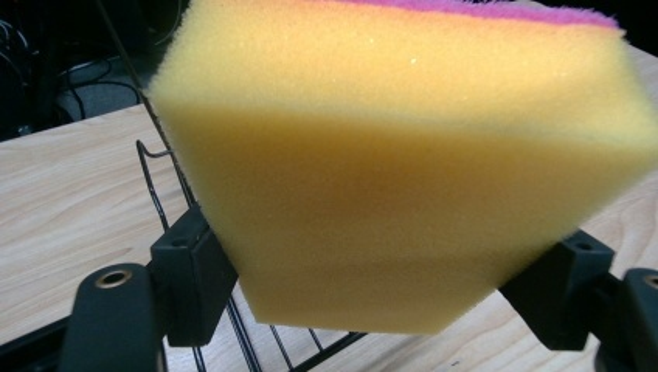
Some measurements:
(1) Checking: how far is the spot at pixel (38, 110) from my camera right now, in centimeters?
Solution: Approximately 117.9 centimeters.
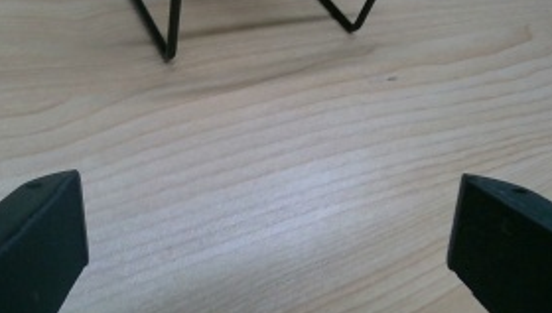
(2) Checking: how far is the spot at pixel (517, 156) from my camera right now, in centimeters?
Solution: Approximately 21.5 centimeters.
